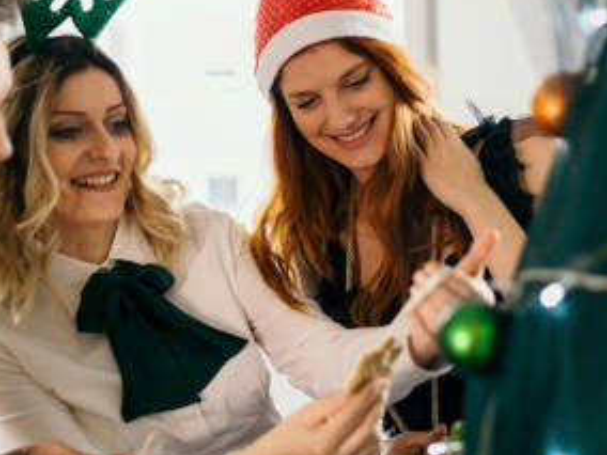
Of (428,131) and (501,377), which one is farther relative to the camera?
(428,131)

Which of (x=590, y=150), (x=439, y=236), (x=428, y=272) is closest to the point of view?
(x=590, y=150)

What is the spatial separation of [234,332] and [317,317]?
0.14m

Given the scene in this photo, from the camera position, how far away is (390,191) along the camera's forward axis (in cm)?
165

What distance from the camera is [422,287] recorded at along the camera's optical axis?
1074 mm

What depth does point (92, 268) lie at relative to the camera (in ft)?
4.68

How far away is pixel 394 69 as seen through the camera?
5.53 feet

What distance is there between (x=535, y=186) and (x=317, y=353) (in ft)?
1.44

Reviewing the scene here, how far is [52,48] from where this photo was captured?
4.55ft

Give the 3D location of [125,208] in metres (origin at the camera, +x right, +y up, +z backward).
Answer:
(-0.27, 0.03, -1.50)

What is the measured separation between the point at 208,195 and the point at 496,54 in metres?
1.06

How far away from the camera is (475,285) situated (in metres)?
1.08

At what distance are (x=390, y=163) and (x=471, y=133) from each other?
15cm

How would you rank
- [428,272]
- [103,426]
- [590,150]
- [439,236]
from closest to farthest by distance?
[590,150]
[428,272]
[103,426]
[439,236]

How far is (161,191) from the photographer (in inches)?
60.4

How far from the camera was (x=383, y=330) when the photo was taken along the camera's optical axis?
1.42 metres

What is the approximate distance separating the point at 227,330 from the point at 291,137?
461 millimetres

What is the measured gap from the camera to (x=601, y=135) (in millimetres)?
773

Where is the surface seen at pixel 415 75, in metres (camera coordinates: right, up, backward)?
(0.19, 0.26, -1.69)

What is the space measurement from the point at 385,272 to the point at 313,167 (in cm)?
26

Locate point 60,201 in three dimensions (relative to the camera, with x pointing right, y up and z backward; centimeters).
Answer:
(-34, 4, -140)

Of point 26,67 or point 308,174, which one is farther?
point 308,174

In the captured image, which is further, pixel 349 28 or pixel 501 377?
pixel 349 28
